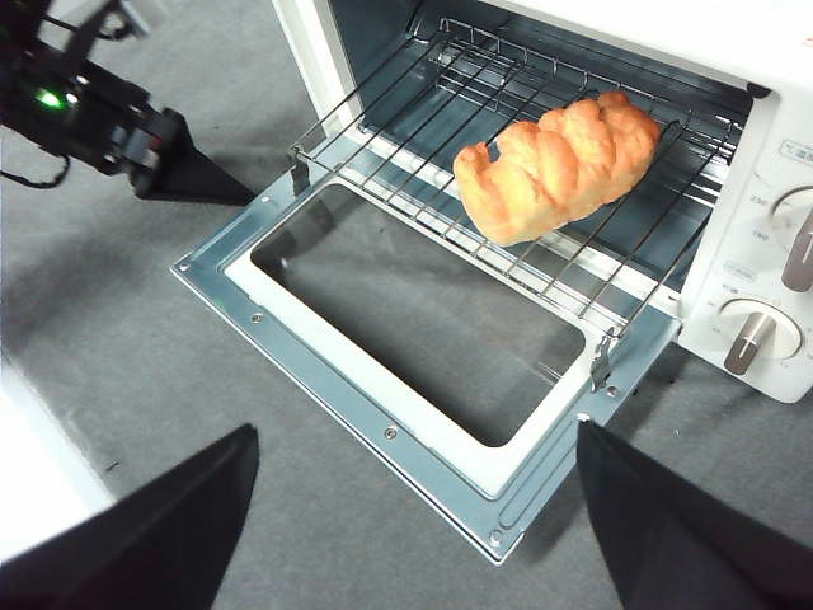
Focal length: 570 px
How long is the bread? Use cm. Tell me briefly.
Answer:
Along its longest axis, the bread measures 10.2 cm.
the bread broader than 10 cm
(Y/N)
Answer:
N
Could you estimate how far the bread is from the camera? Use cm. Tell me briefly.
Answer:
The distance from the camera to the bread is 28.2 cm.
How far does the camera sit from the oven? Use cm. Tell me briefly.
Answer:
The camera is separated from the oven by 38.4 cm.
